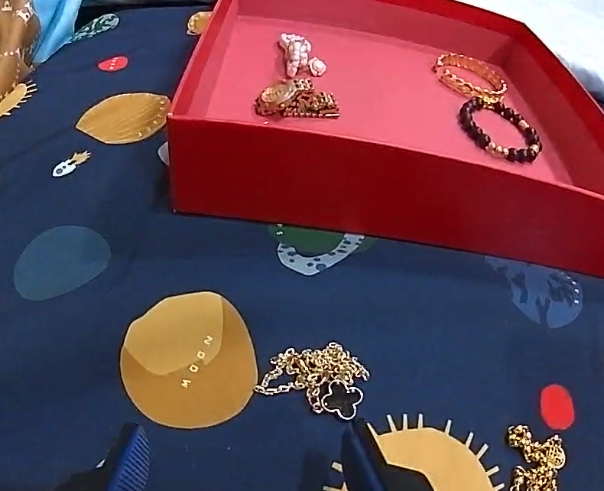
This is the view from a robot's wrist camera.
Prompt: The surface at (554,101) is how far from the camera? [mm] A rough figure will do.
Response: around 297 millimeters

Prompt: How far away from the viewer does the gold watch seen at (294,102) sit? [mm] A rough figure will do.
Response: around 248 millimeters

Prompt: How far off is the surface at (313,313) from whoever took this picture? [mm] A rough figure will do.
Response: around 169 millimeters

Prompt: How far away does the red box seen at (394,193) sit from the point where this was shot? [mm] A rough figure will do.
Response: around 180 millimeters

